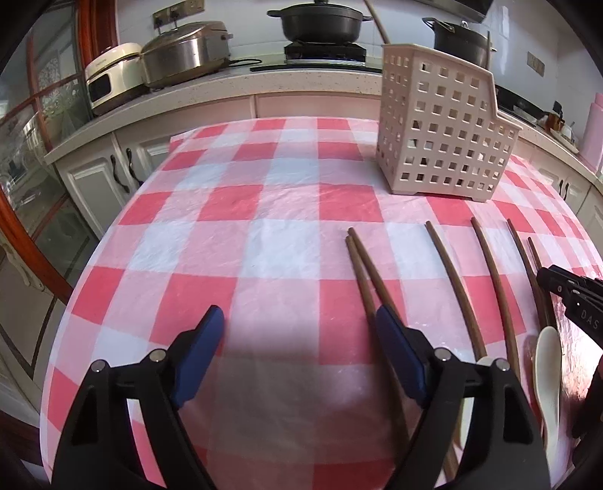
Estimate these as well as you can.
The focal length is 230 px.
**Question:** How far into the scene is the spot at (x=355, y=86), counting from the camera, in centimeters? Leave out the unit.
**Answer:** 33.1

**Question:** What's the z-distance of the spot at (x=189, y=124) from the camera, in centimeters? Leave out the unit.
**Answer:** 40.1

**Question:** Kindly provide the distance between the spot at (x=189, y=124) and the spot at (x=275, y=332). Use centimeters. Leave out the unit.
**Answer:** 46.7

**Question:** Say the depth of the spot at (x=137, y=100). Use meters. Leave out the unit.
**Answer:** 0.409

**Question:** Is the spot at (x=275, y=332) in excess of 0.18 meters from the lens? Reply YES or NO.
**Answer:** NO

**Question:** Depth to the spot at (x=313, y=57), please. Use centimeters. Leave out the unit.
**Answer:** 45.4

